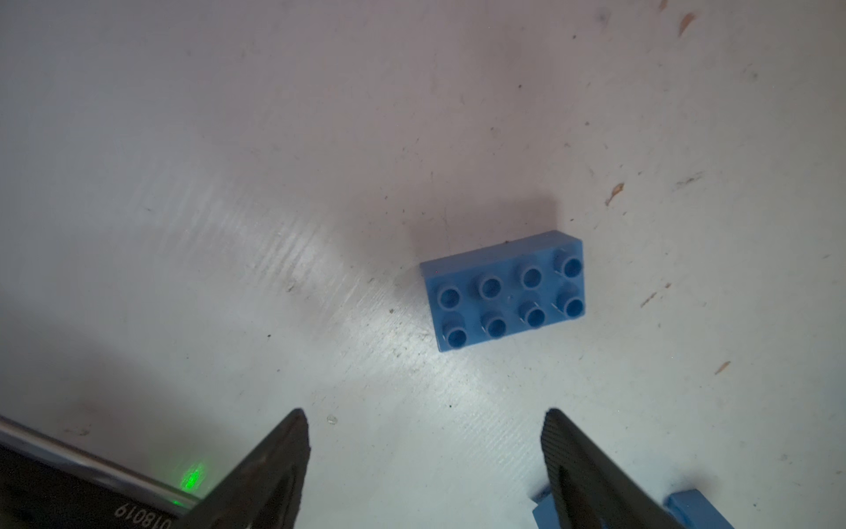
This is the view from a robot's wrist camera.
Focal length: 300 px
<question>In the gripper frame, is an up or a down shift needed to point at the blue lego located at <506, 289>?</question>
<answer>Up.</answer>
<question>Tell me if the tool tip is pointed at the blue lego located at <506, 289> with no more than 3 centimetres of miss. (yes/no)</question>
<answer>No.</answer>
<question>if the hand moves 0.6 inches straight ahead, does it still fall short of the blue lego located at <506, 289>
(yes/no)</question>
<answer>Yes.</answer>
